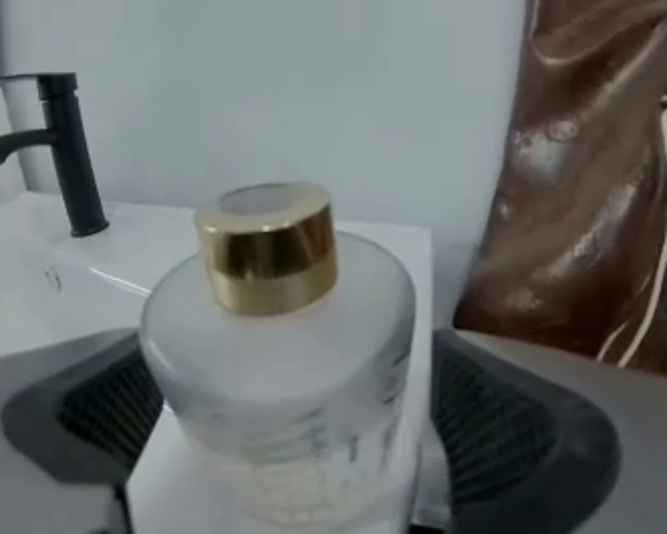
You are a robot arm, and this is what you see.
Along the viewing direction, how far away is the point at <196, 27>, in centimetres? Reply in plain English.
Relative to the camera, the point at <196, 27> sits at a depth of 22.0 centimetres.

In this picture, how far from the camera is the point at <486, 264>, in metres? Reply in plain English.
The point at <486, 264> sits 0.216 metres from the camera.

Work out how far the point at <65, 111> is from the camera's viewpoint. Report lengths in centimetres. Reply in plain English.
The estimated depth of the point at <65, 111> from the camera is 20.3 centimetres.

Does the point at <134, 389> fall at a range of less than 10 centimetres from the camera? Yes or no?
yes

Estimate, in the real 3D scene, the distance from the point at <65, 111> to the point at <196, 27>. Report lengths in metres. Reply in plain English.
A straight line from the point at <65, 111> to the point at <196, 27> would be 0.163 metres long.

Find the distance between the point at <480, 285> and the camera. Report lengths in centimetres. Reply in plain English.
Looking through the camera, the point at <480, 285> is about 21.5 centimetres away.

